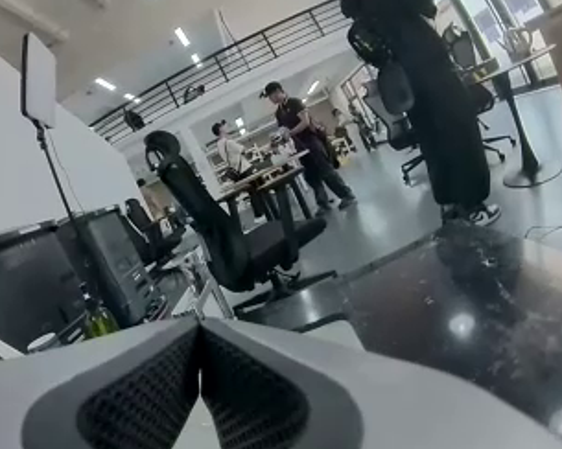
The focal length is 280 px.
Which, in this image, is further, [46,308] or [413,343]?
[46,308]

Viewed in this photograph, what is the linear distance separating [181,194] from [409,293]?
1037mm

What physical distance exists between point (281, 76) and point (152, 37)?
362.0 centimetres

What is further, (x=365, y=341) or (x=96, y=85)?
(x=96, y=85)

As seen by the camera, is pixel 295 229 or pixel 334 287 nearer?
pixel 334 287

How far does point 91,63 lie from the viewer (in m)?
5.529

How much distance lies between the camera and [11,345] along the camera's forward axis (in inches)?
31.20

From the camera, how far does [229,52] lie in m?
6.141

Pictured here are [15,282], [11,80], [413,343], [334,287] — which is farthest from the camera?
[11,80]

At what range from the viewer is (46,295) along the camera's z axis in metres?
1.053

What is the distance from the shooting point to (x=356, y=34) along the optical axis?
1.236m

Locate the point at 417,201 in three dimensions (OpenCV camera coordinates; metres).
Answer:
(1.220, -0.180, 2.509)

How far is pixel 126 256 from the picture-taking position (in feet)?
6.619

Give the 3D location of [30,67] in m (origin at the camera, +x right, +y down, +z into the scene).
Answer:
(-1.017, -0.656, 0.741)

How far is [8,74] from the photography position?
1.877m

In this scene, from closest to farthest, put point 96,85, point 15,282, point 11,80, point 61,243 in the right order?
point 15,282, point 61,243, point 11,80, point 96,85

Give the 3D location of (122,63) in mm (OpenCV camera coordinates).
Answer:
(-4110, -4388, 5927)

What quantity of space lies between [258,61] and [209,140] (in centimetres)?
232.5

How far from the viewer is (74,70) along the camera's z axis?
5427mm

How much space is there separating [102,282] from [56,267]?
538 millimetres

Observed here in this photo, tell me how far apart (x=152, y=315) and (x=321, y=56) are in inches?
247.79

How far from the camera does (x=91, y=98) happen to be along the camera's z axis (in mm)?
6153

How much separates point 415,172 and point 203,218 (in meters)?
2.880
